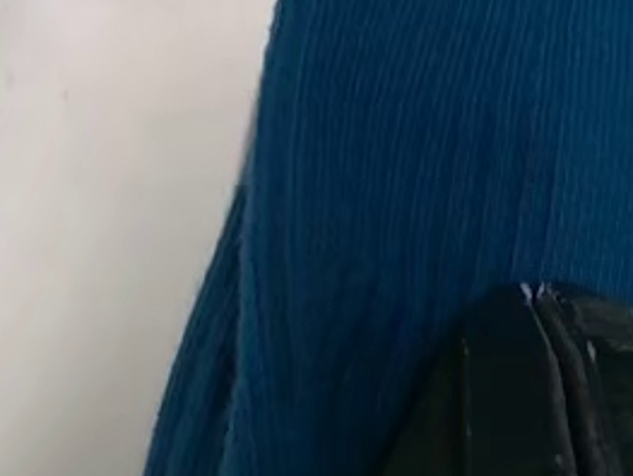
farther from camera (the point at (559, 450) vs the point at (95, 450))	The point at (95, 450)
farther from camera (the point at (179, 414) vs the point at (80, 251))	The point at (80, 251)
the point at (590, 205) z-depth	10 centimeters
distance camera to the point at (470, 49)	10 centimeters
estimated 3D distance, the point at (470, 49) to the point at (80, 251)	5 centimeters
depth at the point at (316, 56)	10 centimeters
